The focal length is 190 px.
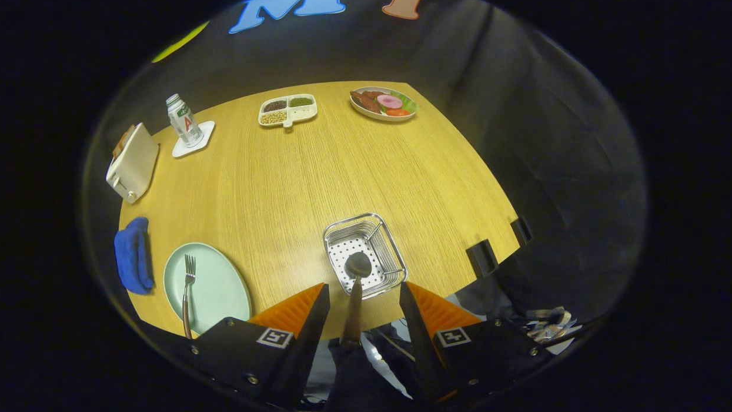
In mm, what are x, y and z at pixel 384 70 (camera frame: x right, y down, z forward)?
(65, -574, 522)

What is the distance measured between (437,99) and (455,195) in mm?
583

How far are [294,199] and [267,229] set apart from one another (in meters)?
0.076

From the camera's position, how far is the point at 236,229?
26.9 centimetres

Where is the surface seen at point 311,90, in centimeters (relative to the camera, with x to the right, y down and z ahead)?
(-17.6, -42.7, 48.2)

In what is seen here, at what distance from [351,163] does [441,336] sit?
13.68 inches

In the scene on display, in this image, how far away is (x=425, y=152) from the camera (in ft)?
1.327

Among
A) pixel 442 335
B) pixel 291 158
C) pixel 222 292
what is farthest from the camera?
pixel 291 158

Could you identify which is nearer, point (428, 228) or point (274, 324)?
point (274, 324)

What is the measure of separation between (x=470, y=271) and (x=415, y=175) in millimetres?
239

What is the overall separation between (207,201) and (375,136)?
396 millimetres

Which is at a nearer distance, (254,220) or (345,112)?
(254,220)

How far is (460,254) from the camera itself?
30.1 centimetres

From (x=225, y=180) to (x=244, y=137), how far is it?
0.142 metres

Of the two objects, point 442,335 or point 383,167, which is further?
point 383,167

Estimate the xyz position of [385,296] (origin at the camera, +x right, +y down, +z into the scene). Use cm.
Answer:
(3.0, 15.6, 25.5)

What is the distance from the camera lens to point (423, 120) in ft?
1.540

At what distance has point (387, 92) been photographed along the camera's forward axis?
1.604 ft

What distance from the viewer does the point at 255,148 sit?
13.67 inches

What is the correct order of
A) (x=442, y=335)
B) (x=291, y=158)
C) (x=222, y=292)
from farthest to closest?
(x=291, y=158), (x=222, y=292), (x=442, y=335)

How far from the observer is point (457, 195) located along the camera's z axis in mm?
360

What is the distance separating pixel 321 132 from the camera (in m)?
0.392

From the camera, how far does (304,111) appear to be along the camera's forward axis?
0.408 metres
